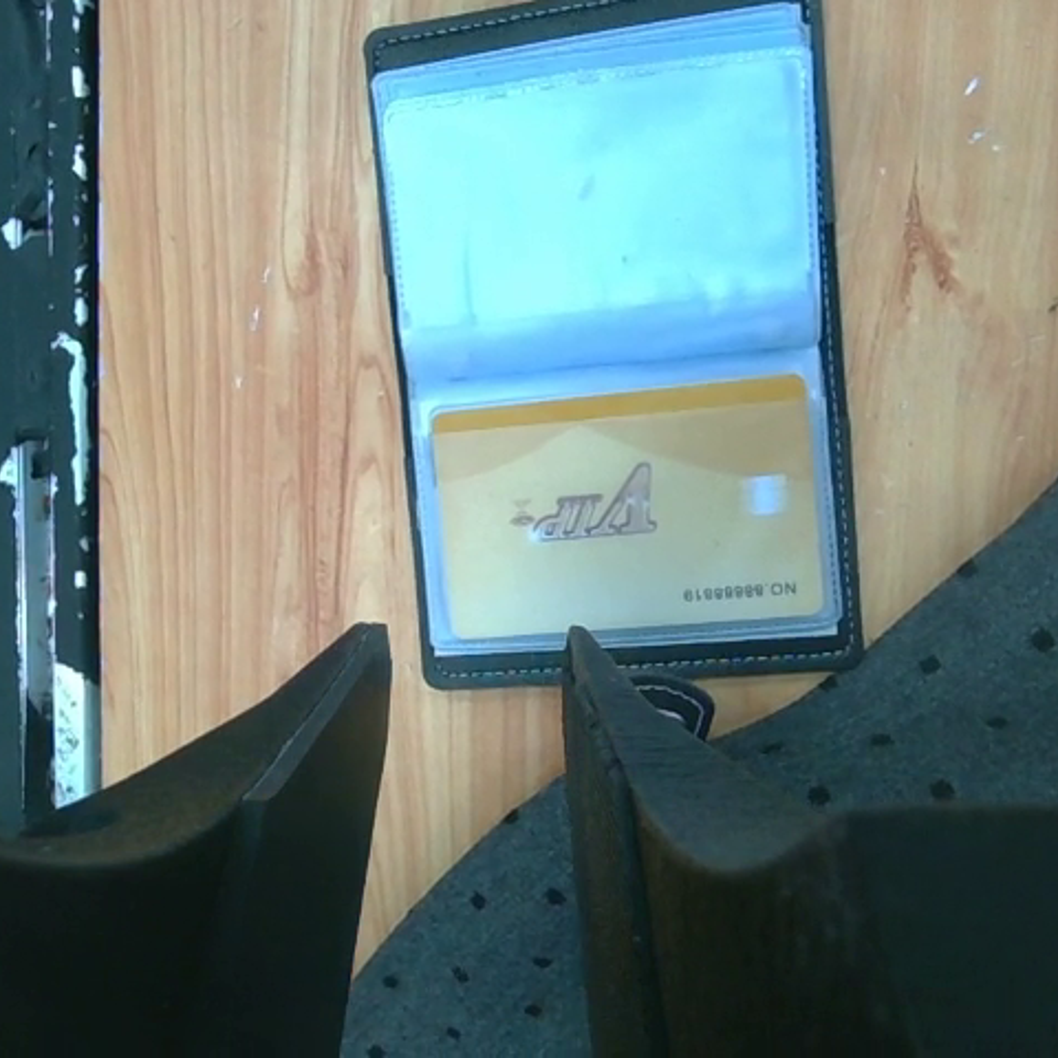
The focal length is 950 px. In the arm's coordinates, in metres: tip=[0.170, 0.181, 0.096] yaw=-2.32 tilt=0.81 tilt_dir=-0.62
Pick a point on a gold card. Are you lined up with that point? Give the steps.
Gold card: at (627, 519)
Spot straight below the gripper: (524, 587)
Error right in the image ≈ 0.023 m
Error up in the image ≈ 0.016 m
Image right, in the arm's axes = (cos(yaw), sin(yaw)) = (cos(-2.32), sin(-2.32)) = (-0.681, -0.732)
Image up, in the arm's axes = (-sin(yaw), cos(yaw)) = (0.732, -0.681)
Move = error right · image right + error up · image up = 0.023 · (-0.681, -0.732) + 0.016 · (0.732, -0.681) = (-0.004, -0.028) m
New position = tip + move = (0.170, 0.181) + (-0.004, -0.028) = (0.166, 0.153) m
Length of the move = √((-0.004)² + (-0.028)²) = 0.028 m
Lined up (within 0.02 m)? 0.028 ≥ 0.02, so no
